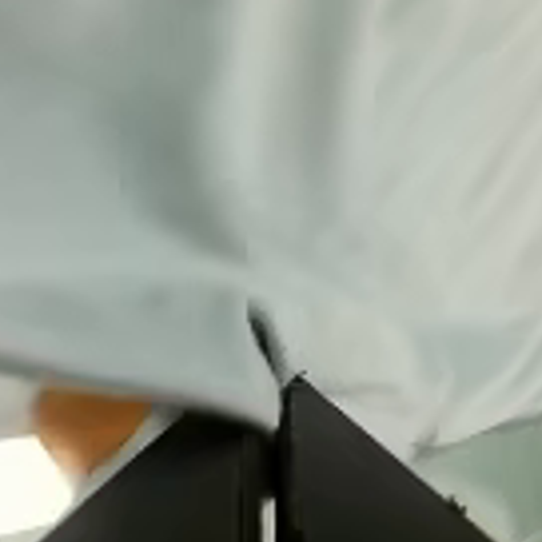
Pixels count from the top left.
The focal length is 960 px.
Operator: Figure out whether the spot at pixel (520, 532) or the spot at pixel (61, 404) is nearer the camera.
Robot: the spot at pixel (61, 404)
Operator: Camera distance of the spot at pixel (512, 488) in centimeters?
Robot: 46.1 cm
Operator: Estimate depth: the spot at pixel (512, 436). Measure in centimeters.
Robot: 44.5 cm
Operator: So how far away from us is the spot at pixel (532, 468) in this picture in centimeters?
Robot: 46.9 cm
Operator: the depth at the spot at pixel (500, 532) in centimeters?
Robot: 46.9 cm
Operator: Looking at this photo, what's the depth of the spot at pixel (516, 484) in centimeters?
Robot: 46.3 cm
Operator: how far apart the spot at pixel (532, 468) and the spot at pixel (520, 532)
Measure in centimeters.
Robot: 3.8 cm
